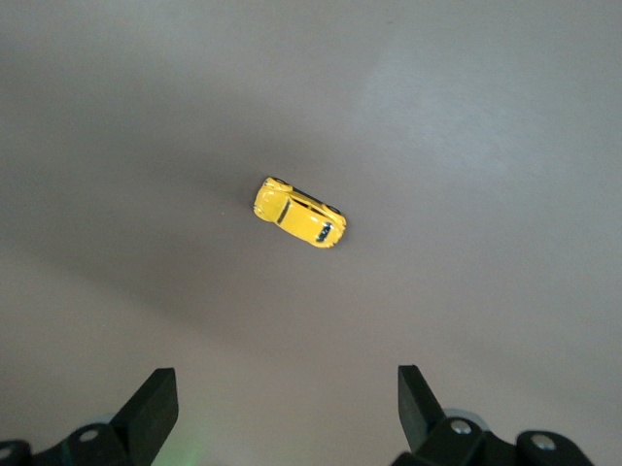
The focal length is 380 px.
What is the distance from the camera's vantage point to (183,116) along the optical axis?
16.70 inches

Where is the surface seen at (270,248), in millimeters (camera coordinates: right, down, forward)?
(-52, 16, 457)

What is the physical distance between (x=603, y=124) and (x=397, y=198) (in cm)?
21.3

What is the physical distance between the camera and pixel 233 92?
410 mm

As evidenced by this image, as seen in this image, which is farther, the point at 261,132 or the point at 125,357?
the point at 125,357

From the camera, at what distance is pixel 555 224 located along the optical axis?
0.405 metres

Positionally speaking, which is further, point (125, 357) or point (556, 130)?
point (125, 357)

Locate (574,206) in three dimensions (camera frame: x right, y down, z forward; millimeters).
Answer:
(279, -30, 397)

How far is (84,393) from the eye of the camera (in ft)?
1.826

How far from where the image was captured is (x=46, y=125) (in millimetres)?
448

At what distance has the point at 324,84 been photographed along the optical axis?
0.395 metres

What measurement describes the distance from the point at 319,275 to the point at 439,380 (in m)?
0.206

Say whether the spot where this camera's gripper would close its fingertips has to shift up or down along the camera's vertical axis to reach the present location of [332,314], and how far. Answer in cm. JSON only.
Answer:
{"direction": "down", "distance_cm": 4.0}

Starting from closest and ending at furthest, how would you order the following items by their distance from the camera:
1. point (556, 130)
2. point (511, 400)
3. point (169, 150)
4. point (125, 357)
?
1. point (556, 130)
2. point (169, 150)
3. point (511, 400)
4. point (125, 357)

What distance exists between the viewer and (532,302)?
43.3 centimetres

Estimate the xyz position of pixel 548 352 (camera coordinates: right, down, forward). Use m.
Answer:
(0.283, 0.142, 0.448)

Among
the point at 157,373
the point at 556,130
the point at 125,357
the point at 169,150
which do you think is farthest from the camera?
the point at 125,357

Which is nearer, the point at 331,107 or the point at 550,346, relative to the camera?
the point at 331,107

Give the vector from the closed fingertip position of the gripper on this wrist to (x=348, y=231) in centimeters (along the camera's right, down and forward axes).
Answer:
(5.1, -6.3, 27.5)

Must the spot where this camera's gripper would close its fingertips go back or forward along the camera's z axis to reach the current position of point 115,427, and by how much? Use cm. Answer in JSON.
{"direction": "back", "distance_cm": 5.2}

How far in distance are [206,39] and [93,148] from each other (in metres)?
0.189

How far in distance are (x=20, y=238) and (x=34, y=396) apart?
10.08 inches

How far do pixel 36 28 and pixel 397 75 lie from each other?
15.82 inches

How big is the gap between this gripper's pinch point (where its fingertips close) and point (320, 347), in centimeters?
33.4

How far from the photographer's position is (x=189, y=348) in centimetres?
51.2

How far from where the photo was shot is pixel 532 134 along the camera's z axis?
1.255 ft

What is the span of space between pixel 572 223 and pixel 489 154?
12.0cm
